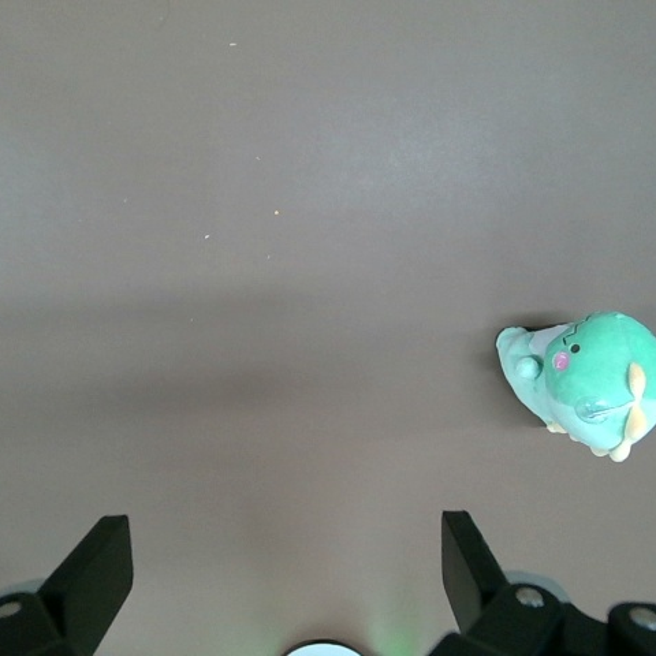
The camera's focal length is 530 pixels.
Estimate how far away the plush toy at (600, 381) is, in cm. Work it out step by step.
Physical span ≈ 13.4 cm
Edge pixels: (541, 329), (652, 426)
Span in pixels = √((652 - 541)² + (426 - 329)²) = 147 px
Depth = focal length · physical span / span in pixels = 530 · 13.4 / 147 = 48.3 cm
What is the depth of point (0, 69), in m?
0.559
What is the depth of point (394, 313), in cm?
60.7
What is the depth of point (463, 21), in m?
0.542
